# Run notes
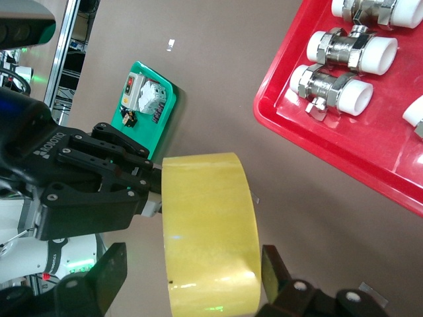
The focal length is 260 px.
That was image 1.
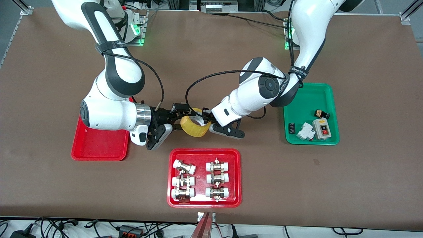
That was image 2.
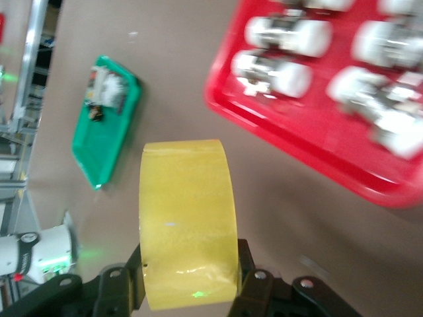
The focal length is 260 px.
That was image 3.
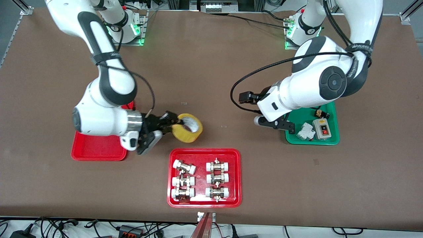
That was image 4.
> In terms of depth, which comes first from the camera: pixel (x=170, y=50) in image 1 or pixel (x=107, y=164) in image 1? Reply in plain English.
Comparing pixel (x=170, y=50) in image 1 and pixel (x=107, y=164) in image 1, the smaller distance from the camera belongs to pixel (x=107, y=164) in image 1.
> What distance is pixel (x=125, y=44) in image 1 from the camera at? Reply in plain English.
The distance from the camera to pixel (x=125, y=44) in image 1 is 902 mm.
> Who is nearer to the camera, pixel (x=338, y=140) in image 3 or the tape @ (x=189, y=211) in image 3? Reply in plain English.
Between the tape @ (x=189, y=211) in image 3 and pixel (x=338, y=140) in image 3, the nearer to the camera turns out to be the tape @ (x=189, y=211) in image 3.
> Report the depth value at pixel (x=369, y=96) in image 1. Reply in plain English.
The depth of pixel (x=369, y=96) in image 1 is 322 mm.
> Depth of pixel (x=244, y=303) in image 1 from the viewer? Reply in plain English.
The z-distance from the camera to pixel (x=244, y=303) in image 1 is 137 mm.
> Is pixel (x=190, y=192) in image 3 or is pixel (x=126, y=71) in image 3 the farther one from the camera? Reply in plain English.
Between pixel (x=190, y=192) in image 3 and pixel (x=126, y=71) in image 3, the more distant from the lens is pixel (x=126, y=71) in image 3.
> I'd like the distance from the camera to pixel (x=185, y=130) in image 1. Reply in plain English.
Pixel (x=185, y=130) in image 1 appears at a camera distance of 607 mm.
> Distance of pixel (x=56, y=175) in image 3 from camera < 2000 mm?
yes
